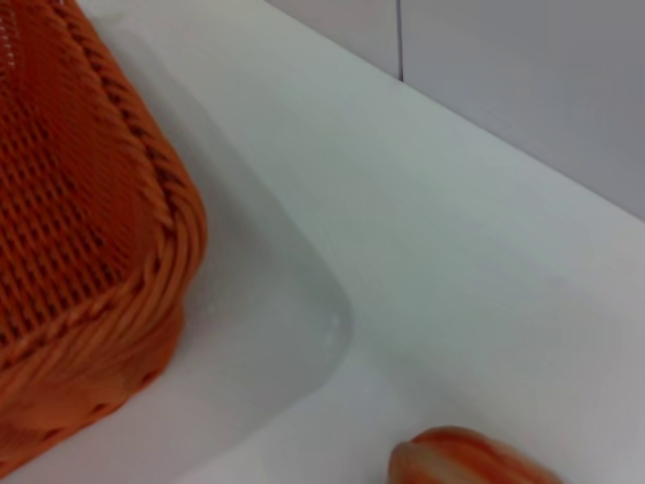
At what distance from the camera does point (213, 154) appear in cm? -> 33
Give me the range from the camera to point (86, 127). Report lengths in cm. -> 27
Point (8, 439) from point (319, 338), distance in cm? -> 12
what's the real distance point (86, 127) to point (89, 445)
Report lengths in cm. -> 13
point (89, 445) further than 10 centimetres from cam
Write 1 for yes and 0 for no. -> 1
does point (8, 439) sit closer to the lens than point (386, 279) does
Write 1 for yes and 0 for no. -> 1
